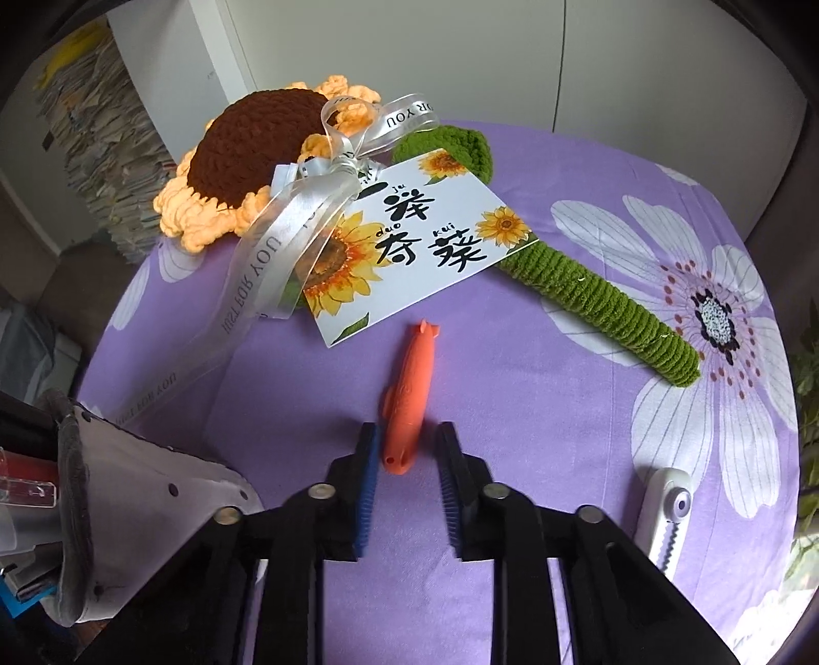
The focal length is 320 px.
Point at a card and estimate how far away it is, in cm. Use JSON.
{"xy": [428, 225], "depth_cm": 14.4}
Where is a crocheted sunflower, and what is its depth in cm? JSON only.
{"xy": [217, 192], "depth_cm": 17.0}
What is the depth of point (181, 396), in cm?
15.0
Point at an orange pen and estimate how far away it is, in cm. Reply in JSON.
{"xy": [405, 402], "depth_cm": 12.9}
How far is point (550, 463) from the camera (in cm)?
11.7
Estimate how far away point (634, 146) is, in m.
0.346
